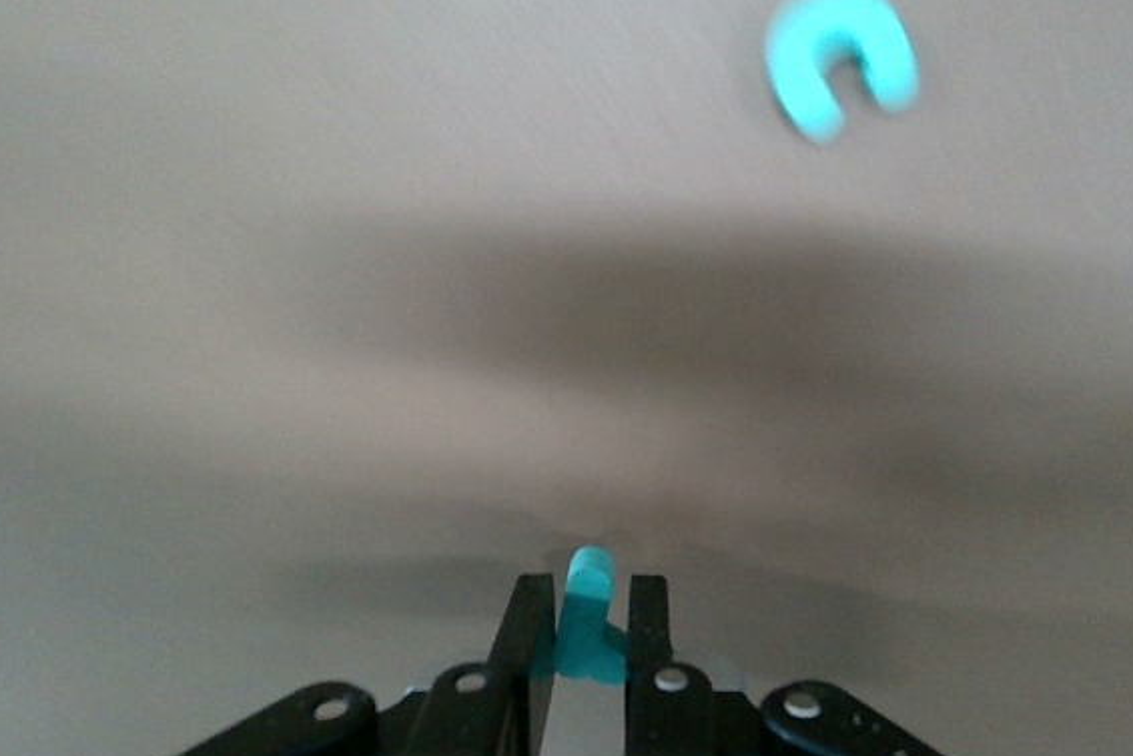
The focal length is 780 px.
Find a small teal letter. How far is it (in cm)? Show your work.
Pixel: (586, 608)
Endpoints: (590, 546), (590, 680)
Apparent span = 680 - 546 = 134 px
True span ~ 2.5 cm
Distance = focal length * true span / apparent span = 780 * 2.5 / 134 = 14.6 cm
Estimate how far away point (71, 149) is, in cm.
15.4
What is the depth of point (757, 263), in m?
0.15
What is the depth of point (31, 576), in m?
0.18
